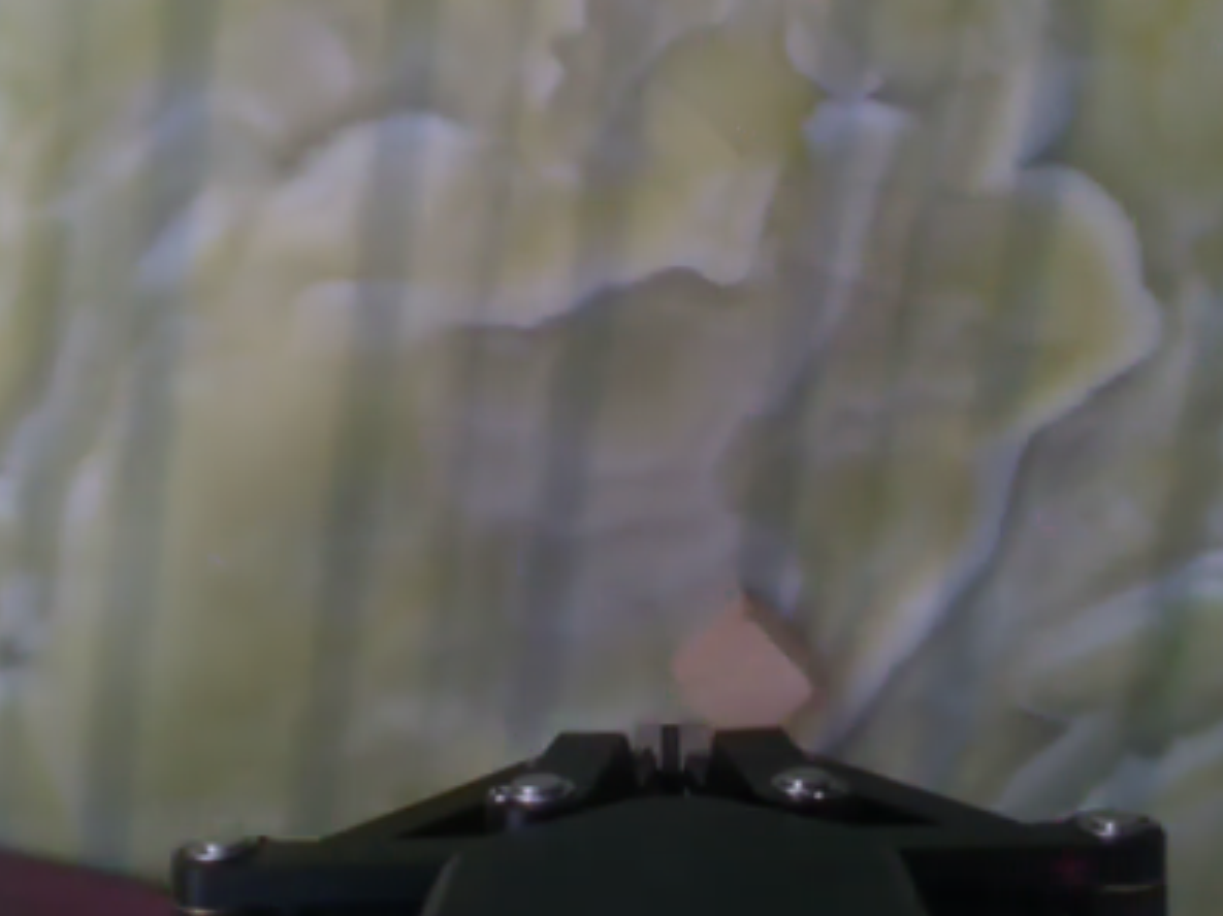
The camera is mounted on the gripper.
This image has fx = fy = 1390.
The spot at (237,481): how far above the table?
0.0 centimeters

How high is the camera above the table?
26.4 centimeters

